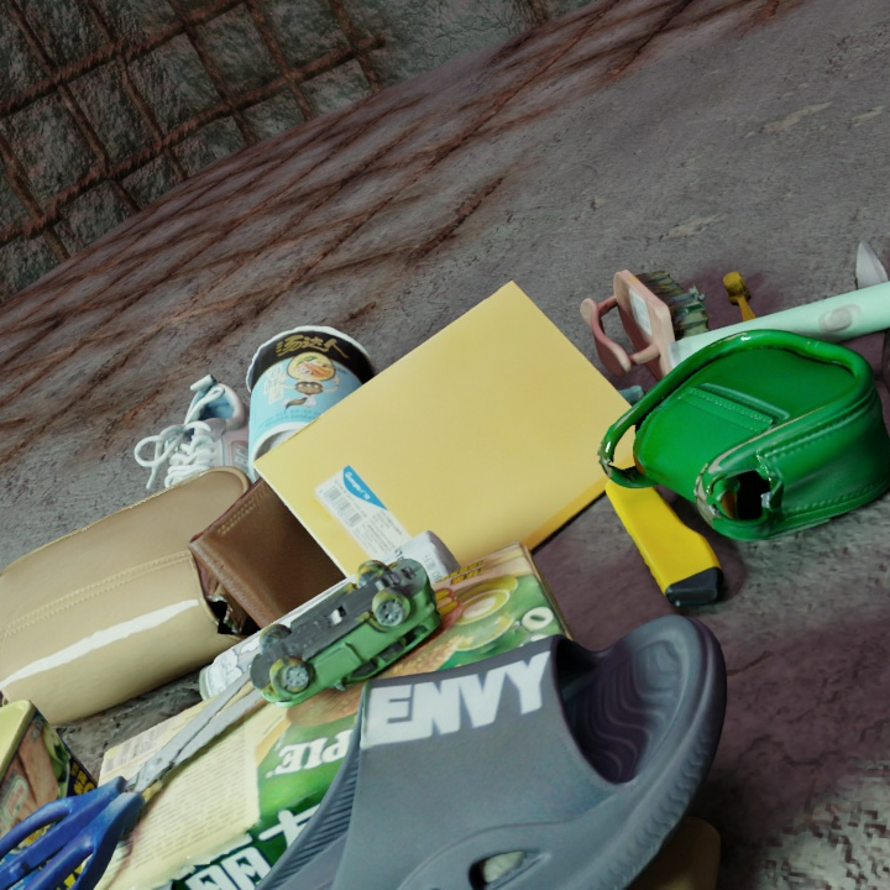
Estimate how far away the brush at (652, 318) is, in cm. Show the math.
Edge pixels: (581, 316), (708, 316)
True size parallel to the image plane ≈ 8.9 cm
Apparent size = 708 - 581 = 127 px
Focal length ≈ 1130 px
Depth = focal length · true size / apparent size = 1130 · 8.9 / 127 = 79.2 cm
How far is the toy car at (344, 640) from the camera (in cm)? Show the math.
Edge pixels: (260, 693), (430, 577)
True size parallel to the image plane ≈ 9.2 cm
Apparent size = √((430 - 260)² + (693 - 577)²) = 206 px
Depth = focal length · true size / apparent size = 1130 · 9.2 / 206 = 50.5 cm
